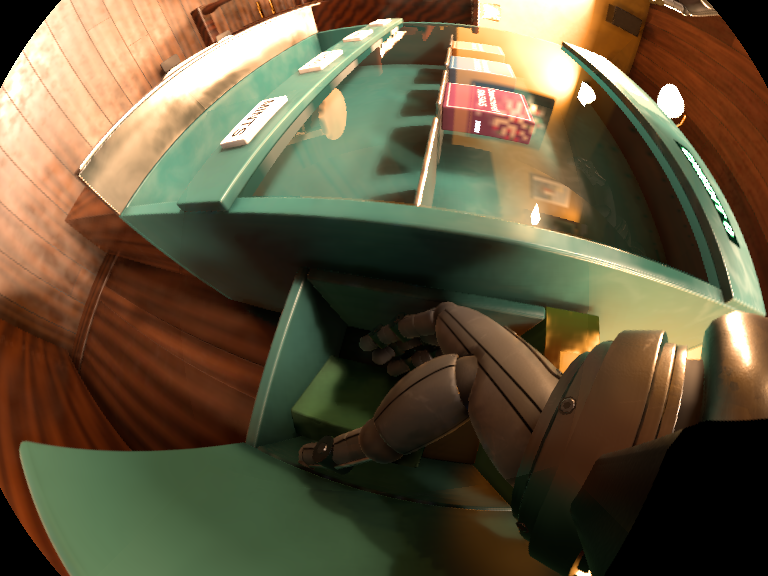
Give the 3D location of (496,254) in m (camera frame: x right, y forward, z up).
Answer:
(0.049, 0.107, 0.015)

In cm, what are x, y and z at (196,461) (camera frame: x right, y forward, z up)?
(-7.3, 6.7, -6.8)

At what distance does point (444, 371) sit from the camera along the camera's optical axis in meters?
0.076

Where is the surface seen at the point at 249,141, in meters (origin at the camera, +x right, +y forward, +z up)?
(-0.088, 0.136, 0.095)

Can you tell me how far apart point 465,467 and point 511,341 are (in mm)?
161

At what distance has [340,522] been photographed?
6.4 cm

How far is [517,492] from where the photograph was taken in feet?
0.131

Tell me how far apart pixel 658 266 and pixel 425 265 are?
0.432 feet

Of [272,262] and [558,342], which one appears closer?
[558,342]

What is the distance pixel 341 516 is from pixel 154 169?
34.1cm

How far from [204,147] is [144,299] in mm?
424

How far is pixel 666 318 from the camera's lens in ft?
0.338

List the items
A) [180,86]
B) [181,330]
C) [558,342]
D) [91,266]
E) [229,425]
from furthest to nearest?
[91,266]
[181,330]
[229,425]
[180,86]
[558,342]

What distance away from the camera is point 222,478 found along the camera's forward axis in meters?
0.065

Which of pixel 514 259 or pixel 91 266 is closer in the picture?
pixel 514 259

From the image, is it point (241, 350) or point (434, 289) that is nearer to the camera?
point (434, 289)

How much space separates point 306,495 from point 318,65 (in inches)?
12.28

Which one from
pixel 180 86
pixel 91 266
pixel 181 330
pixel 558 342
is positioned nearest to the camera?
pixel 558 342

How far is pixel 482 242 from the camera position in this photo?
0.334ft

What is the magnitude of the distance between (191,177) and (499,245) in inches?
13.52

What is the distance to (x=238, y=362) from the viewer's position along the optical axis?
337 millimetres

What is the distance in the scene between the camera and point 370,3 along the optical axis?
48.3 cm

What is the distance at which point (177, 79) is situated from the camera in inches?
6.40
